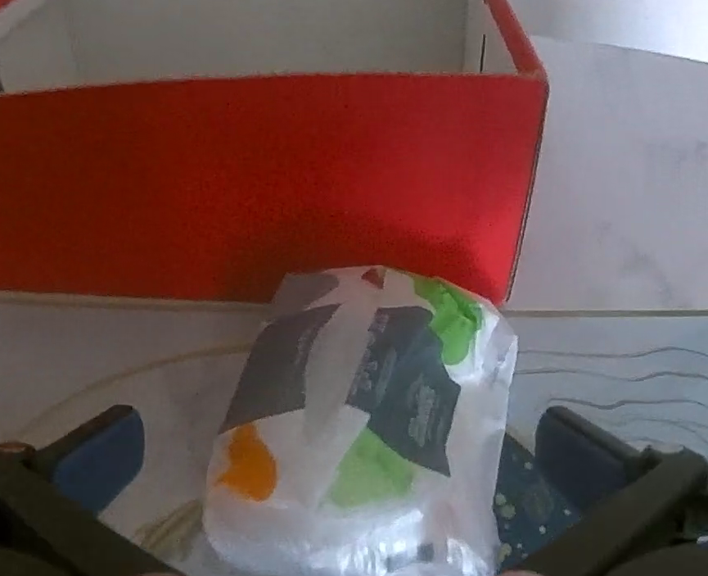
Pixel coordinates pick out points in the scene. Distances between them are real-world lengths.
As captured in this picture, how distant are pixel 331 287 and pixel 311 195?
0.032m

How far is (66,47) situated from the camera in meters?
0.363

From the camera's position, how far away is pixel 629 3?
98.6 cm

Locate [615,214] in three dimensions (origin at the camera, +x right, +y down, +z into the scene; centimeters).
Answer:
(13.4, -3.7, 29.2)

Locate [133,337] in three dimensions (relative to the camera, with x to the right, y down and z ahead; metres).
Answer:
(-0.092, 0.021, 0.243)

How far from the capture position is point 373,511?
0.488 ft

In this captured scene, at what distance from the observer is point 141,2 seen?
0.351 m

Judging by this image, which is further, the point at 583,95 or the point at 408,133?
the point at 583,95

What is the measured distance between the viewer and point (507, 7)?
0.217 m

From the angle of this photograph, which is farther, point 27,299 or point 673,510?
point 27,299

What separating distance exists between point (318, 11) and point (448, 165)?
0.215 meters

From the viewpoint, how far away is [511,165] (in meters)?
0.194

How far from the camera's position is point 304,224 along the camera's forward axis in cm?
21.9

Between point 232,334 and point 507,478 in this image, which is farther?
point 232,334

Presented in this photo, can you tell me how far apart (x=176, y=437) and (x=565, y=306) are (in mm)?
166

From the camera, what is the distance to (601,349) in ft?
0.767

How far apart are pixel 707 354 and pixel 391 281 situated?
0.145 metres

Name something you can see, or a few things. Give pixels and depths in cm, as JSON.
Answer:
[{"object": "red box", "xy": [209, 178], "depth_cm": 20.3}]
